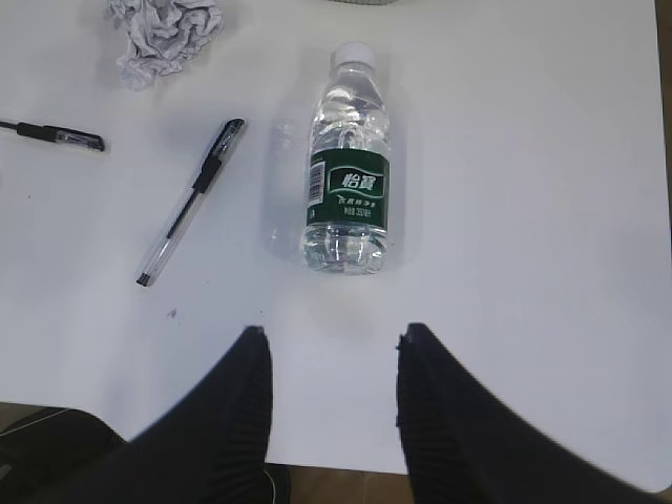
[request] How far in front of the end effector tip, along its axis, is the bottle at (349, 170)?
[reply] 24.5 centimeters
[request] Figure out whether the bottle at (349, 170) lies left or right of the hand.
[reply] right
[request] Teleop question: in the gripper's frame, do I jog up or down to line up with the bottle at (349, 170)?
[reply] down
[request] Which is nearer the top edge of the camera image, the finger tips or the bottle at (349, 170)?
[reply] the bottle at (349, 170)
